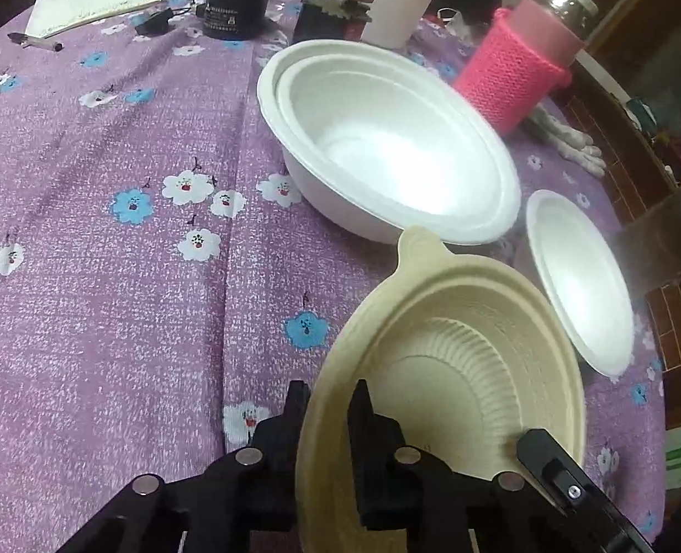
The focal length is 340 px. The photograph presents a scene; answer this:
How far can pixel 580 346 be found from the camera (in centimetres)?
14.2

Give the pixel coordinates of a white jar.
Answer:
[399,1]

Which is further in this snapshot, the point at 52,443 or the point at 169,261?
the point at 169,261

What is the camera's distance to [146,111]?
0.171 metres

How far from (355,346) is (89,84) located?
0.260 m

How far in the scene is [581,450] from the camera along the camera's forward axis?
0.391ft

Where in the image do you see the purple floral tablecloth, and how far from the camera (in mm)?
(95,272), 123 mm

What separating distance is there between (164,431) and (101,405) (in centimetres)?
2.9

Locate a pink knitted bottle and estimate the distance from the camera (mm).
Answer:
(520,68), 221 mm

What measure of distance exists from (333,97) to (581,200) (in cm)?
30.4

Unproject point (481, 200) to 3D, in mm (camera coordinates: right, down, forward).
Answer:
(76, -42, 169)

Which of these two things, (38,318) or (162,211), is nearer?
(38,318)

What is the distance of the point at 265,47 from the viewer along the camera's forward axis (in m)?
0.245

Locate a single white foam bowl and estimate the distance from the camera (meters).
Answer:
(581, 283), 0.221 meters

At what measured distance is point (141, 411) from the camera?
0.350ft

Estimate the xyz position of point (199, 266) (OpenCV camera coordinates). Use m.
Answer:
(-0.062, -0.005, 0.141)

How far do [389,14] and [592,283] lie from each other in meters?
0.322

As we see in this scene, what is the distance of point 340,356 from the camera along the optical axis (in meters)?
0.093

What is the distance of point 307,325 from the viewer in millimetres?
147

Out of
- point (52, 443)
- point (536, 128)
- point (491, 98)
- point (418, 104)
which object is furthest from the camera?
point (536, 128)

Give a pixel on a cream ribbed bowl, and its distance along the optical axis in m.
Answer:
(459,382), 0.148 m

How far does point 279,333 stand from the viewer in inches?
5.54
